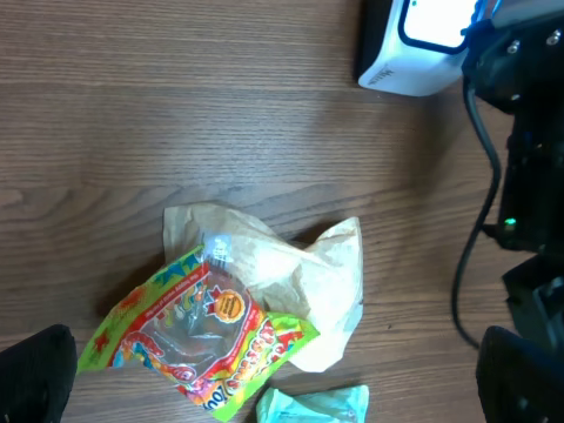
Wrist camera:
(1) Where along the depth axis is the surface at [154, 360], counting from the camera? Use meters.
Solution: 0.293 m
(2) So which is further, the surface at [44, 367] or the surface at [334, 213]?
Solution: the surface at [334, 213]
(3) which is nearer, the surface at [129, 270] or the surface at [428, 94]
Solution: the surface at [129, 270]
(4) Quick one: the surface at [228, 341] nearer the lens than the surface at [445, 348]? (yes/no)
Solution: yes
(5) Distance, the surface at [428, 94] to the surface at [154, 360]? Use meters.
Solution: 0.362 m
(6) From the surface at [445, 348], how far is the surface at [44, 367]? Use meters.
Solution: 0.444 m
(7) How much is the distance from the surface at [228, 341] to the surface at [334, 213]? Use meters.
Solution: 0.167 m
